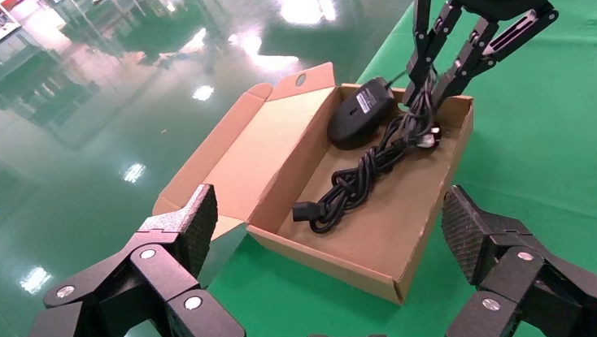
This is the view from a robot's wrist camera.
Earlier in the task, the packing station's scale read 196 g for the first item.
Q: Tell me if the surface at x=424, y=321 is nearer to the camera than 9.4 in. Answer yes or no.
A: No
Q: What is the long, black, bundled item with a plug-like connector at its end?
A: It is a power cable.
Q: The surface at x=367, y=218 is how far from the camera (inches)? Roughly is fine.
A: 16
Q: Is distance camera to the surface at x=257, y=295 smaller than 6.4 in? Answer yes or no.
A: No
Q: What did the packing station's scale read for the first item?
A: The scale read 196 g for the first item.
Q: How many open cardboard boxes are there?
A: There is one open cardboard box.
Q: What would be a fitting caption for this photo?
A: A robot gripper reaches into an open cardboard box holding a computer mouse and a bundled cable.
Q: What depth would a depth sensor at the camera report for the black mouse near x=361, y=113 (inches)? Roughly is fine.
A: 17
